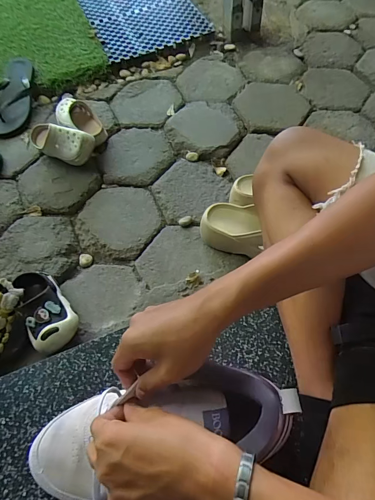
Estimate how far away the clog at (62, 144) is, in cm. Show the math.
Edge pixels: (31, 130), (91, 154)
Actual size ~ 16.2 cm
Size in the image = sqrt((91 - 31)**2 + (154 - 130)**2) = 65 px
Focal length ~ 330 px
Depth = focal length * actual size / size in the image = 330 * 16.2 / 65 = 82.2 cm
